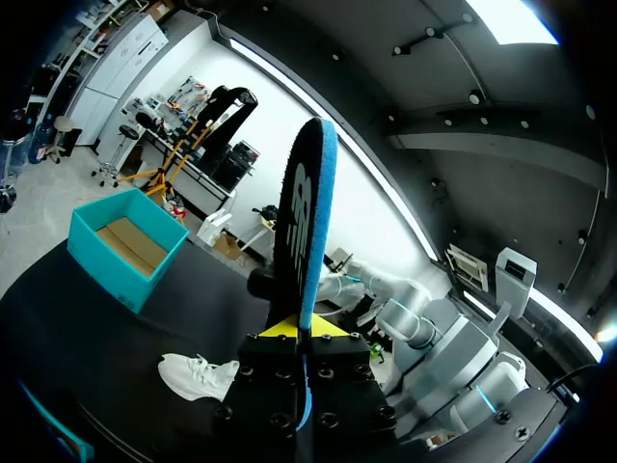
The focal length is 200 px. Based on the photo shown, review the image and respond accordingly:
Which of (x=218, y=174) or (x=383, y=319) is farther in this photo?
(x=218, y=174)

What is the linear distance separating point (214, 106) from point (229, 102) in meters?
0.185

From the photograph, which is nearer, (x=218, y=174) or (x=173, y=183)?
(x=218, y=174)

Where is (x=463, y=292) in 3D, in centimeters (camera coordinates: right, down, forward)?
(378.5, 136.0, 372.5)

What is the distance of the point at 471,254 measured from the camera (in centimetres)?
278.4

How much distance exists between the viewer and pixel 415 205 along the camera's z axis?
339.7cm

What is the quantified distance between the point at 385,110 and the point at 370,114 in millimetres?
278

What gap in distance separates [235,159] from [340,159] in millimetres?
1730

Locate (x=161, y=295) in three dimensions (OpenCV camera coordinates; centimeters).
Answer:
(-45.6, 18.6, 50.2)

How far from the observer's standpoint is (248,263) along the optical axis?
10.235 feet

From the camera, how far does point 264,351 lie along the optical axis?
0.071 m

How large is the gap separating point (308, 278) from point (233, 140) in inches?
125.54

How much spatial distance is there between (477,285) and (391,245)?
2120mm

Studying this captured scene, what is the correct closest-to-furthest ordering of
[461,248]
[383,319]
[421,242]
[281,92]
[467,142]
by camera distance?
[383,319] < [467,142] < [281,92] < [461,248] < [421,242]

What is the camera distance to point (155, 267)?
56.1 centimetres

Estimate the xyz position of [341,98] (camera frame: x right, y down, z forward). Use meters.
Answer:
(0.521, -2.048, 2.504)

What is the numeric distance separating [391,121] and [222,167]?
262.7 cm

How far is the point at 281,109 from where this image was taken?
8.968 feet

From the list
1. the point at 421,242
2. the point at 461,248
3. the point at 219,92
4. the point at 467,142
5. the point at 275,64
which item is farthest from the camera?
the point at 421,242

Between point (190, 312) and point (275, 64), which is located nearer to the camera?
point (190, 312)

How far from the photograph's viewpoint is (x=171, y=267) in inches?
25.18

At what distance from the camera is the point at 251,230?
324.0 centimetres

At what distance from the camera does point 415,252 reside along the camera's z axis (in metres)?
4.398
